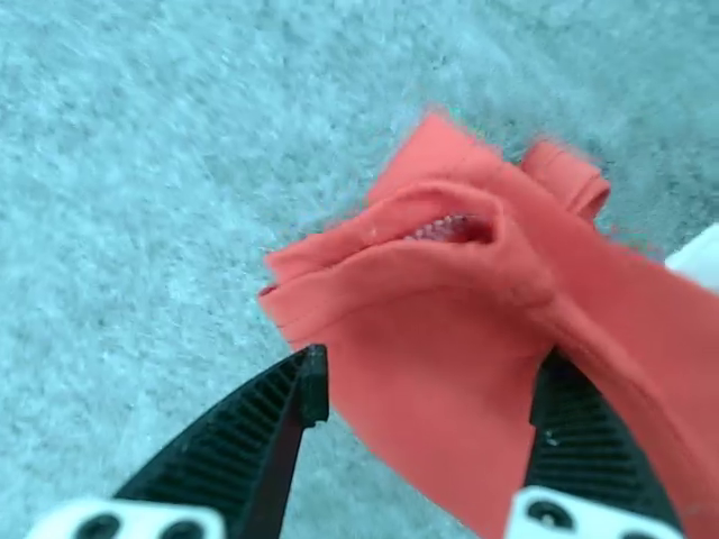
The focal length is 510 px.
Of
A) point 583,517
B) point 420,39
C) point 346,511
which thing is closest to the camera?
point 583,517

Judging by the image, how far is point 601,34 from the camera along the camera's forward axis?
4.89 inches

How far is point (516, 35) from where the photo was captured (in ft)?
0.408

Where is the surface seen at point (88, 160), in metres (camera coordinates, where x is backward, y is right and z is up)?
(-0.136, -0.069, 0.028)

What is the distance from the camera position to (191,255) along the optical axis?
0.485 ft

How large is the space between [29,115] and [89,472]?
0.125 meters

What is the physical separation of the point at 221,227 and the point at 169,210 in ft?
0.049

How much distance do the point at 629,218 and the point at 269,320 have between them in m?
0.108

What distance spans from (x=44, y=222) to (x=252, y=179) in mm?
60

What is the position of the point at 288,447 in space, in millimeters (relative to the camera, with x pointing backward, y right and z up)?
(-106, -12, -37)

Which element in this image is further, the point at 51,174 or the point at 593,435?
the point at 51,174

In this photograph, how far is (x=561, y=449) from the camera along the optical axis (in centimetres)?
8.9

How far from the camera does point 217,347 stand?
16.1 centimetres

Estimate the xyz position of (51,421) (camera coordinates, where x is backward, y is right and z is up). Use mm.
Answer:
(-174, -100, -53)

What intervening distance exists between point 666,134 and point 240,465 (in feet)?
0.428

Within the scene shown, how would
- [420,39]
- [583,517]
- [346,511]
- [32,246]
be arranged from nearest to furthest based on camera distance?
[583,517] → [420,39] → [32,246] → [346,511]

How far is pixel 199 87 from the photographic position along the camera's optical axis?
129 millimetres

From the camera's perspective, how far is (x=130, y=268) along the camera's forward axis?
0.150 meters

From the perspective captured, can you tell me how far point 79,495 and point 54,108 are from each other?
0.140 metres

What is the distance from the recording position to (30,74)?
0.418 feet

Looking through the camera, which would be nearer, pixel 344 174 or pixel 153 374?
pixel 344 174

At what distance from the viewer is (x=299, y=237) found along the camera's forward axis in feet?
0.477
